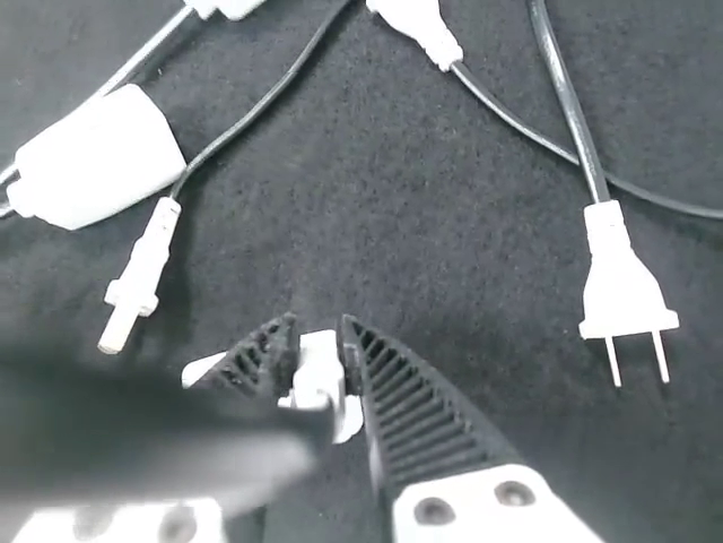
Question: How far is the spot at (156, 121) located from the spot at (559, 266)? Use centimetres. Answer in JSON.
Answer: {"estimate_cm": 13.7}

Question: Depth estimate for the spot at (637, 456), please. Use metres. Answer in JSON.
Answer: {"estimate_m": 0.145}

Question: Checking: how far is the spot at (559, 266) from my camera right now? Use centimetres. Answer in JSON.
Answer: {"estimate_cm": 16.1}

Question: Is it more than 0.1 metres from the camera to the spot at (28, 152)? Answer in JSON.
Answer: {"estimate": true}

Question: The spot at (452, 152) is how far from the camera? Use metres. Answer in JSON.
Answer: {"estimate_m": 0.174}

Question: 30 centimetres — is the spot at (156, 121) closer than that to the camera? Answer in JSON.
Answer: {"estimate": true}

